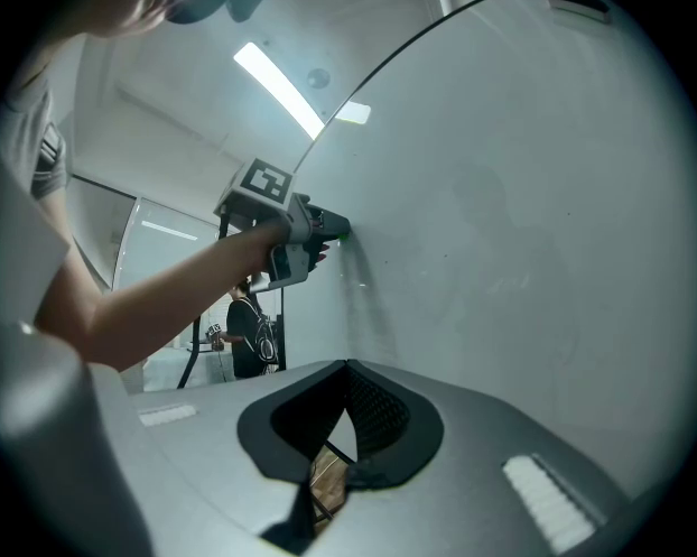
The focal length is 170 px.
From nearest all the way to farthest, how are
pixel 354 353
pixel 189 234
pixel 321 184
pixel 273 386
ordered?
pixel 273 386 → pixel 354 353 → pixel 321 184 → pixel 189 234

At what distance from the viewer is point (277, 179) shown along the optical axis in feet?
0.580

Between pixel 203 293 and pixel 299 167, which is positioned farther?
pixel 299 167

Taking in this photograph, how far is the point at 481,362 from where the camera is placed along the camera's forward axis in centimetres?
12.9

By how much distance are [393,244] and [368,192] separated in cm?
11.8

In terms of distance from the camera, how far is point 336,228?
10.64 inches

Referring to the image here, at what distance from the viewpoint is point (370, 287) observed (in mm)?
255

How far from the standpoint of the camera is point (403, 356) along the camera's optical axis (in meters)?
0.198

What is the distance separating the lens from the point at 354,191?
0.305 m

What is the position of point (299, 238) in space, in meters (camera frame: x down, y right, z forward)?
(-0.050, -0.060, 0.202)

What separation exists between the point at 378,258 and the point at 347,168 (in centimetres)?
22.7

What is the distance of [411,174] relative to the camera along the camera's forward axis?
0.680 ft

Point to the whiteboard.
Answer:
[524, 216]

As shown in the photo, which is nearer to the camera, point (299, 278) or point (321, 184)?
point (299, 278)

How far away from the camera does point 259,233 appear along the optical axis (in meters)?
0.192

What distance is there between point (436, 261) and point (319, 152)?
500 millimetres

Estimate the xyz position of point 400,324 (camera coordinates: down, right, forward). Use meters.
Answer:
(0.059, 0.067, 0.207)

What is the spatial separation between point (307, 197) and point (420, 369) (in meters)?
0.261
